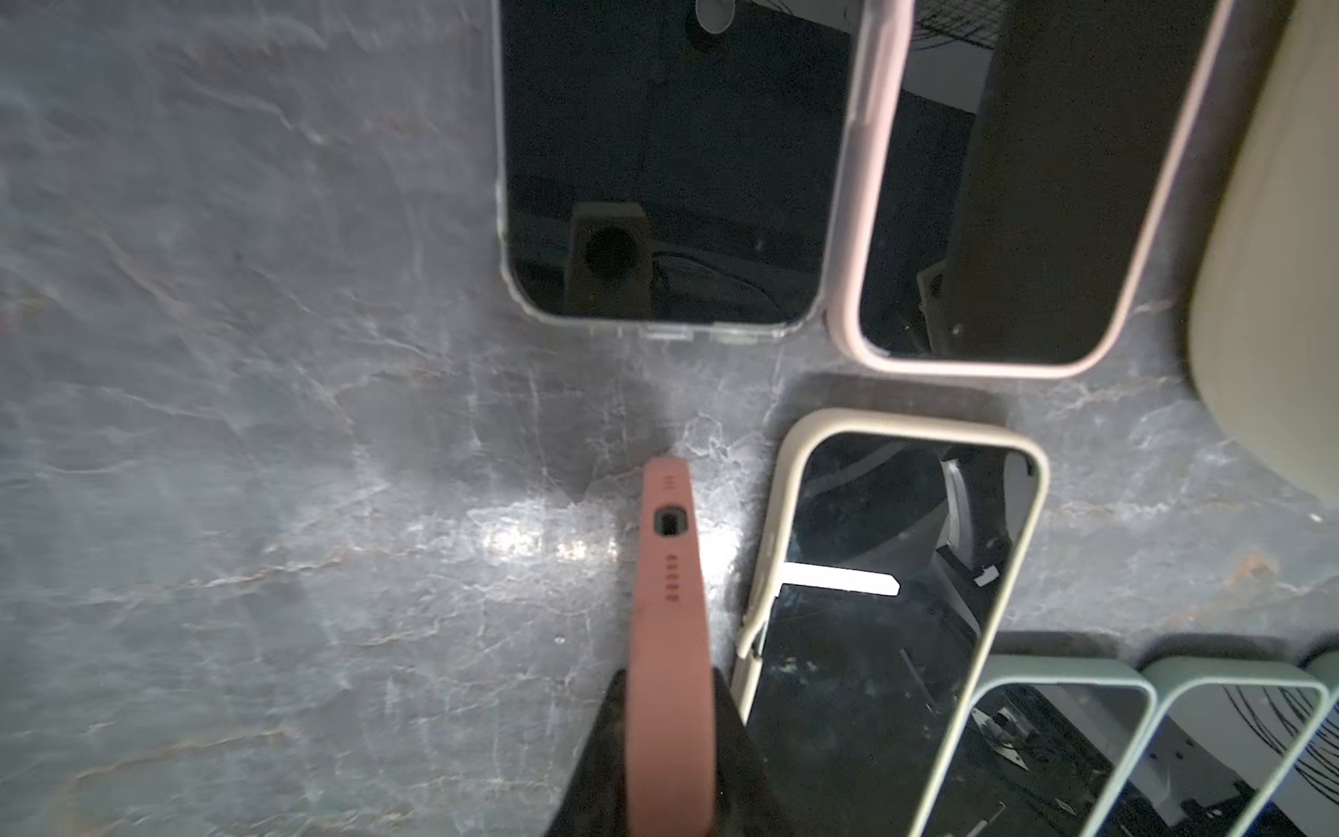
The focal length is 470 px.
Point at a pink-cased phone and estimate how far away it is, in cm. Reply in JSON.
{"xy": [671, 707], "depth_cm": 6.6}
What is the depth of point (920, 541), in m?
0.13
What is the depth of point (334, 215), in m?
0.10
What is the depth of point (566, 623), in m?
0.14
